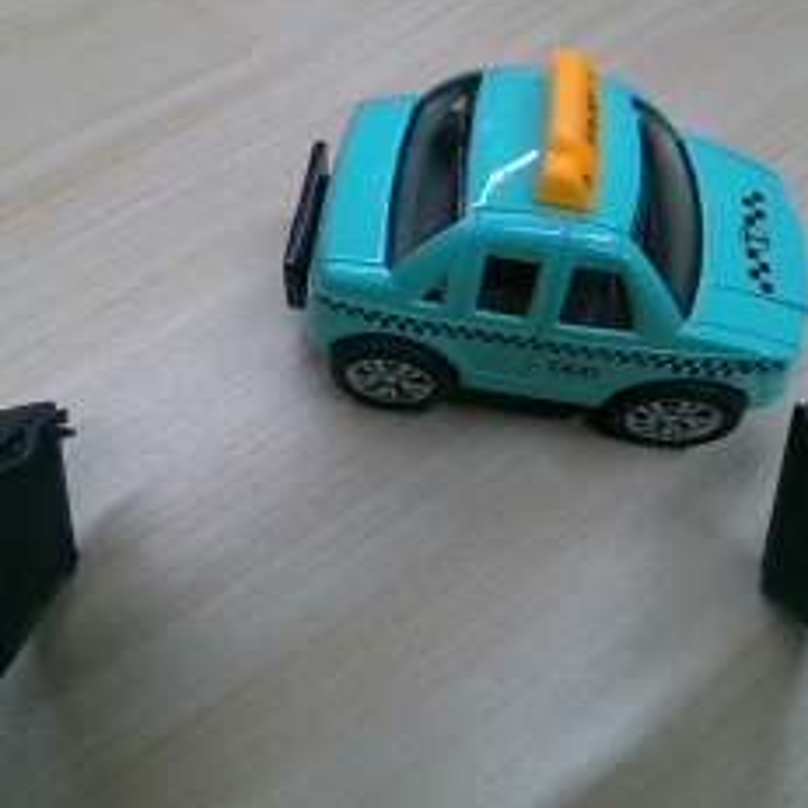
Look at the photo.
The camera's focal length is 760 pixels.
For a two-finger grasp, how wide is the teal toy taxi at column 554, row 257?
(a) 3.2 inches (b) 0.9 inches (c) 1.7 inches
c
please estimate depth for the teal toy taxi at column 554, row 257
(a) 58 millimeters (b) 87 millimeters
b
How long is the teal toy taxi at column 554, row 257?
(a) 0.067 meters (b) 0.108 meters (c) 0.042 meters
a
